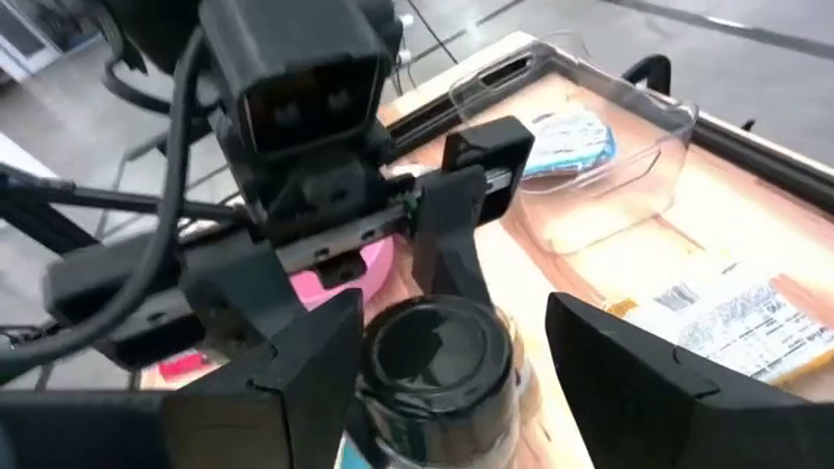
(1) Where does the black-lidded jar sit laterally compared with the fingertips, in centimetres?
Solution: left by 0.6
